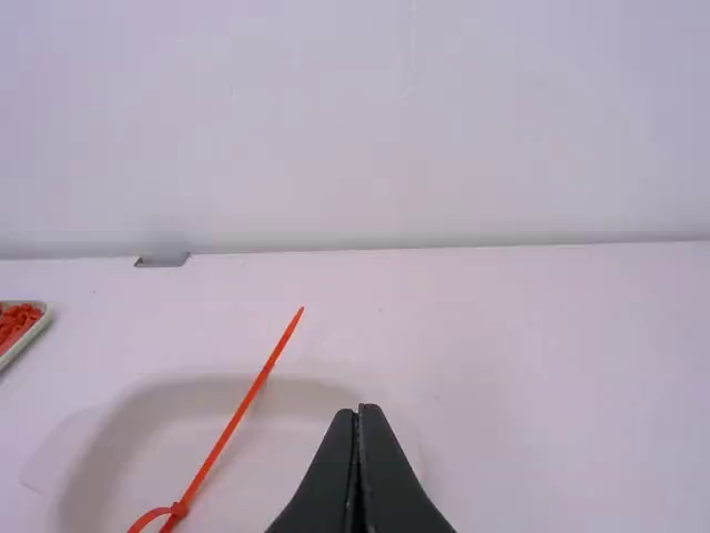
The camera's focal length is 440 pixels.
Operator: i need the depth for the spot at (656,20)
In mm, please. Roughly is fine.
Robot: 473
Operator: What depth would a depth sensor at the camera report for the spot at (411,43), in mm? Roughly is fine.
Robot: 478
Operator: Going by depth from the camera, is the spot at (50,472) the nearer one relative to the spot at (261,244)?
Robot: yes
